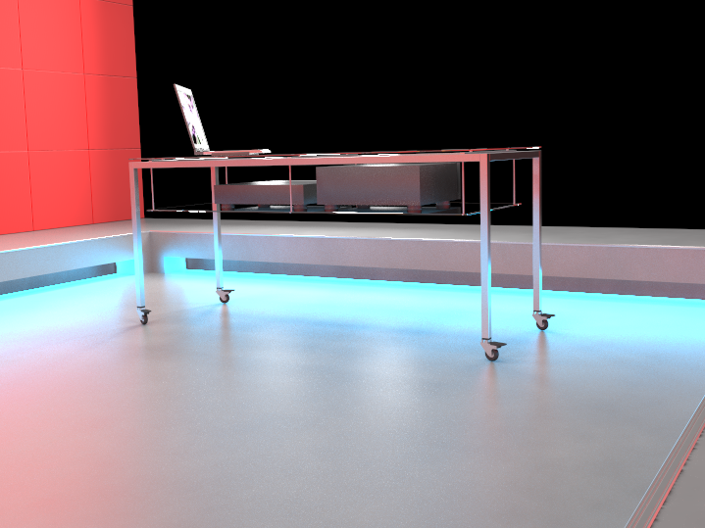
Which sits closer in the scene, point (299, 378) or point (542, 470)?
point (542, 470)

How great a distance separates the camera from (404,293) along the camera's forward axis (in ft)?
13.8

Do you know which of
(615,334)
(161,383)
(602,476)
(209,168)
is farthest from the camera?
(209,168)

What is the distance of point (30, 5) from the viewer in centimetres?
530

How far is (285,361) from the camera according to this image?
9.55 ft

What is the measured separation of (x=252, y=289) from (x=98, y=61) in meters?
2.34

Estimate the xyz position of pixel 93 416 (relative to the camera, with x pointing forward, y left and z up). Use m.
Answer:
(2.35, 0.70, -0.42)

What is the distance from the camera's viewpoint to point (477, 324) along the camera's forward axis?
3437 mm

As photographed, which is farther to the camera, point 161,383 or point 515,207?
point 515,207

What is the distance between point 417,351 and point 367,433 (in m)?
0.88

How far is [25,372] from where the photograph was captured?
285 centimetres

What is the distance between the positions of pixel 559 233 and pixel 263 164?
181 cm

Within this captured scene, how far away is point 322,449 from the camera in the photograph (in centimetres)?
206

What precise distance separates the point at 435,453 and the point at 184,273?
10.9 feet

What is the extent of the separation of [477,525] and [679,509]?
1.98 feet

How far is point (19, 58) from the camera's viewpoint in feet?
17.2

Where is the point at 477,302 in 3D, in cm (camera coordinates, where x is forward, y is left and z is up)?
(393, -56, -17)

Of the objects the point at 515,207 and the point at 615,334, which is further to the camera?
the point at 515,207

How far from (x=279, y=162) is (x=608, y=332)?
1.36 metres

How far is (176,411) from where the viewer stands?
238 cm

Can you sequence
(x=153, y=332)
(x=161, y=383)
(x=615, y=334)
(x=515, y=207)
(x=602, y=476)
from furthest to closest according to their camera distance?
(x=515, y=207) > (x=153, y=332) > (x=615, y=334) > (x=161, y=383) > (x=602, y=476)

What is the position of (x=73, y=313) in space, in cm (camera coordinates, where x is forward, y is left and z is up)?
(390, 126, -23)

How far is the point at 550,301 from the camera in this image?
12.8 feet
